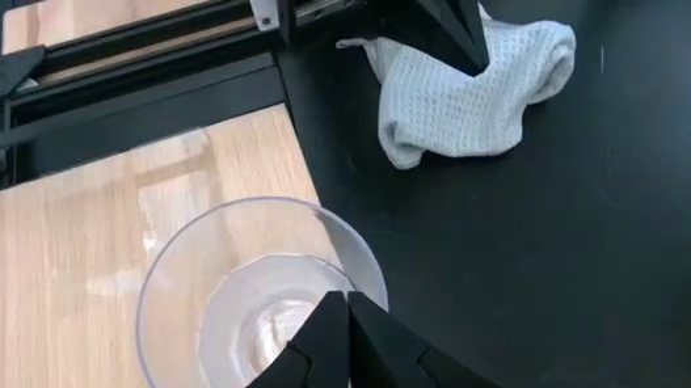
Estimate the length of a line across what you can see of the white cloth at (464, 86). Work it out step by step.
Real size ≈ 17.0 cm
Endpoints: (380, 106), (574, 61)
Size in the image = sqrt((574 - 380)^2 + (106 - 61)^2) = 199 px
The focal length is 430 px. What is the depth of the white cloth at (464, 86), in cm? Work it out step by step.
Distance from the camera = focal length * real size / size in the image = 430 * 17.0 / 199 = 36.7 cm
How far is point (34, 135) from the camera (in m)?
0.220
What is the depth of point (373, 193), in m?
0.386
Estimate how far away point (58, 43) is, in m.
0.475
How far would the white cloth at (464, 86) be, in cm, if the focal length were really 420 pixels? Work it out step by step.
Distance from the camera = focal length * real size / size in the image = 420 * 17.0 / 199 = 35.9 cm
